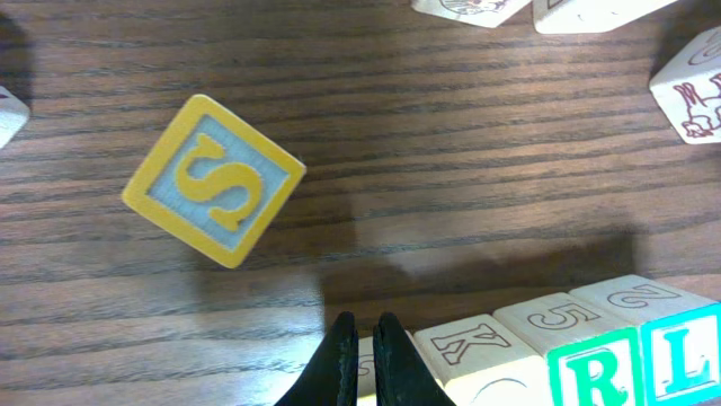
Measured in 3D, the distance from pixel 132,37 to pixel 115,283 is 72 mm.
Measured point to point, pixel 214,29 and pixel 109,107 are 37 mm apart.
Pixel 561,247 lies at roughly 132 mm from the camera.
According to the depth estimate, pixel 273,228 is 115 mm from the camera.
